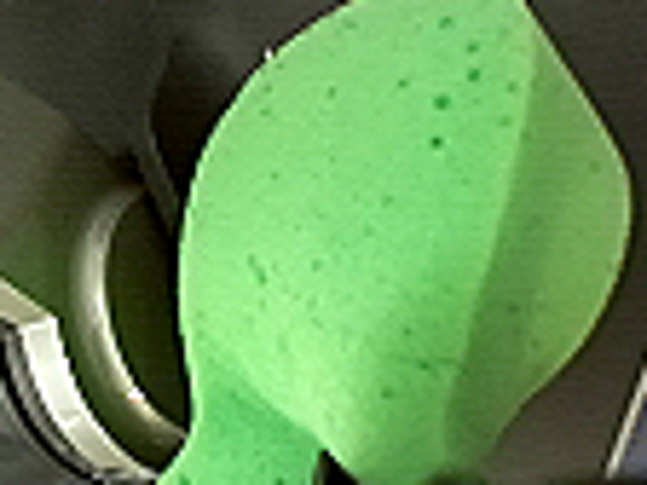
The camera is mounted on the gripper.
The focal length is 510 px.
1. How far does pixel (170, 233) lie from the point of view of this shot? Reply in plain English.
19.7 cm or so.
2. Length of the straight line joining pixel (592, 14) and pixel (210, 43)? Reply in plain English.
Approximately 15.1 cm.
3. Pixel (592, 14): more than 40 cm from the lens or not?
no
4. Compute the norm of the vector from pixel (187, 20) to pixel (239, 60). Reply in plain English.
Looks like 3.4 cm.
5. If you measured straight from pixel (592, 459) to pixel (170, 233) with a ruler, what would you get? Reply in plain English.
Looks like 19.3 cm.
